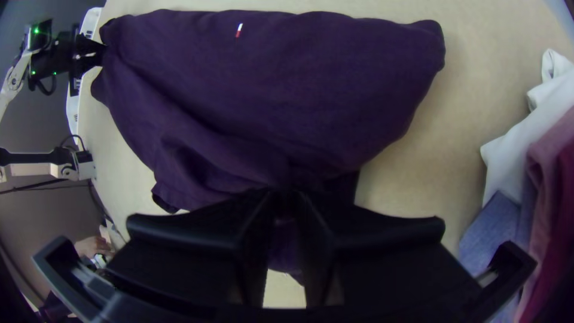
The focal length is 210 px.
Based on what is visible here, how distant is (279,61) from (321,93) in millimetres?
34

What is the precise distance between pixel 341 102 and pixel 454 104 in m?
0.100

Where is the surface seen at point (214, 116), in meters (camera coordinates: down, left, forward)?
(-0.016, 0.056, 0.151)

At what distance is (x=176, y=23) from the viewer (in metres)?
0.172

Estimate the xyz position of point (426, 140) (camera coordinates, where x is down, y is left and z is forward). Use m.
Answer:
(0.003, -0.105, 0.129)

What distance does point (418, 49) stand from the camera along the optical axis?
0.270 ft

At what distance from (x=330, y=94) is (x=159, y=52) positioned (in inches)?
7.57

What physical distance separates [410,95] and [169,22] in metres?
0.240

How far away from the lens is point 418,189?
13.4 centimetres

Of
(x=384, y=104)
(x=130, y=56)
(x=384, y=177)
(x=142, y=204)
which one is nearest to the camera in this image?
(x=384, y=104)

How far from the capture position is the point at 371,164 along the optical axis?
5.76 inches

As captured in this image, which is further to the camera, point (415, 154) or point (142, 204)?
point (142, 204)

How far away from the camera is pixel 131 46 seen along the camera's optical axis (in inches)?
8.19

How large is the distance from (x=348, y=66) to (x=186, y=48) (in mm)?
147

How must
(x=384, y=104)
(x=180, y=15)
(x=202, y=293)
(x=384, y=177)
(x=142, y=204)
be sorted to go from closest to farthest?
(x=202, y=293)
(x=384, y=104)
(x=384, y=177)
(x=180, y=15)
(x=142, y=204)

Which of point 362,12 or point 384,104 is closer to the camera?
point 384,104

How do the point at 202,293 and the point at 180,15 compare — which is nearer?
the point at 202,293

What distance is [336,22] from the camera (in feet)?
0.350

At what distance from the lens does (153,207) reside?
257 millimetres

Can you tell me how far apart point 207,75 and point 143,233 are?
0.141 metres

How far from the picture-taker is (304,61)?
0.376 ft

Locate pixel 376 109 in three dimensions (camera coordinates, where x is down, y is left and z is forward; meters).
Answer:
(-0.015, -0.046, 0.099)

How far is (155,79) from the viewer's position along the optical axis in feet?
0.597
